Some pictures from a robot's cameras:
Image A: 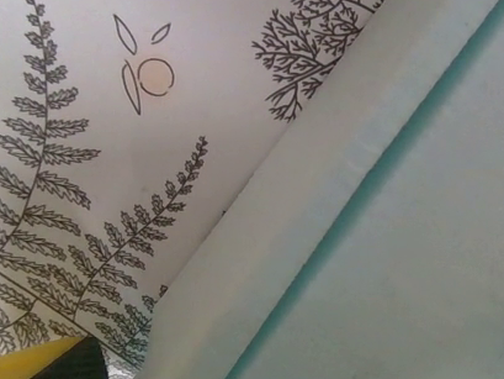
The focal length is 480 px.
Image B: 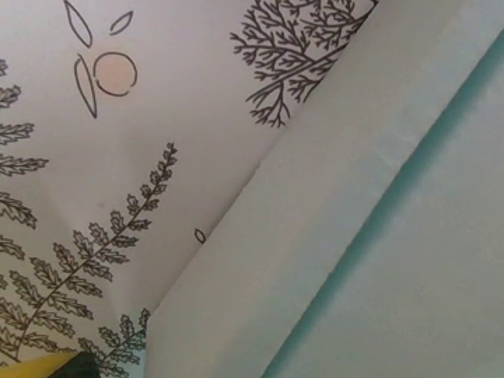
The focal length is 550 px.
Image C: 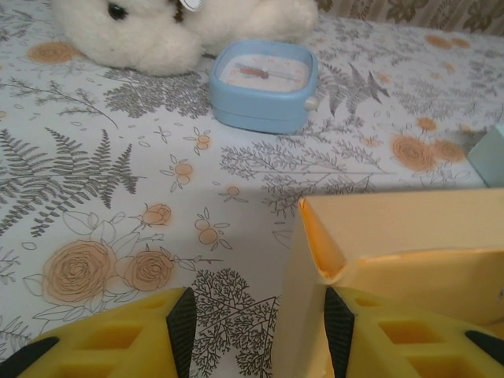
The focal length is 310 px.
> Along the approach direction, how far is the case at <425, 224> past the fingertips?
2.4 centimeters
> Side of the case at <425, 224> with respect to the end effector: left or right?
right
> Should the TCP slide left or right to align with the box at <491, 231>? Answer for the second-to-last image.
right
